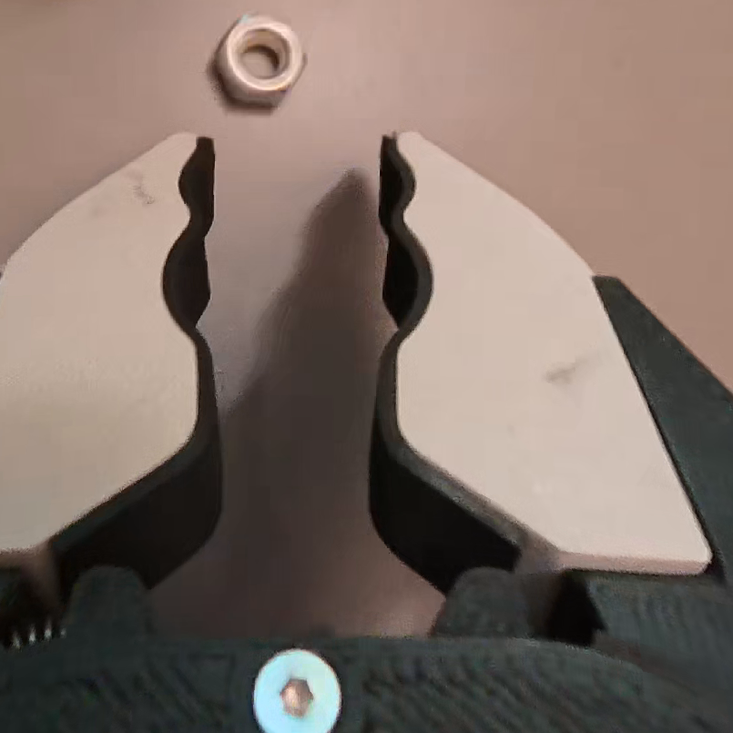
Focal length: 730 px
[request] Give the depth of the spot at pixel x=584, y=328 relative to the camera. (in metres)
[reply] 0.090 m
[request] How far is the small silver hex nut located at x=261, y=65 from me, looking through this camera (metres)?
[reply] 0.145 m
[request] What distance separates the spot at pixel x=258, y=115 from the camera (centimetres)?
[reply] 14.6 cm
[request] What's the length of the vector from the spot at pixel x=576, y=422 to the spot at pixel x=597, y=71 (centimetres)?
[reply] 11.8 cm
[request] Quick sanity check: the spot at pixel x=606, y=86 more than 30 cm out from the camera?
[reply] no
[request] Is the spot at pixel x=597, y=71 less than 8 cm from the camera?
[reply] no
